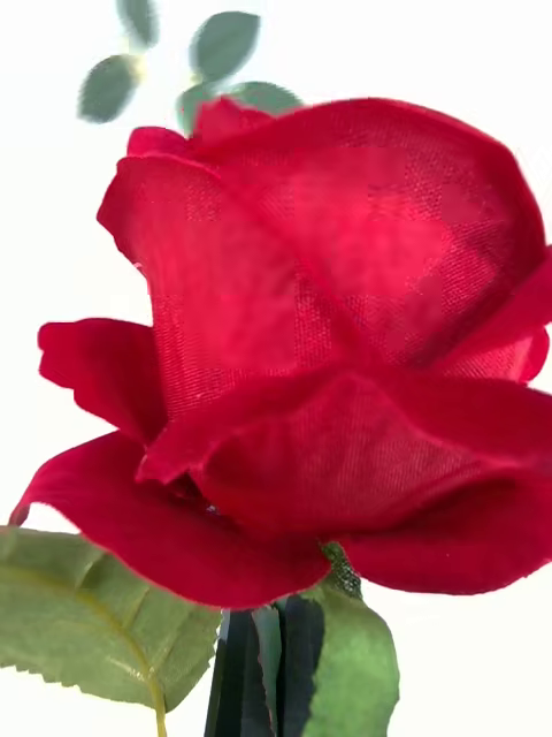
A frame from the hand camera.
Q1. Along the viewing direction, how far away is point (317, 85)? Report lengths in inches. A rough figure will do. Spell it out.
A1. Eleven inches

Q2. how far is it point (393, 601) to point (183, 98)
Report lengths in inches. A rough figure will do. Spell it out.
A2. Thirteen inches

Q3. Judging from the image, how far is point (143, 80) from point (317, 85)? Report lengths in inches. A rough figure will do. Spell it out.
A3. Four inches

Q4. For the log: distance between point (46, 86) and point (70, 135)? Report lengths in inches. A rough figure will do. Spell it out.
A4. One inch

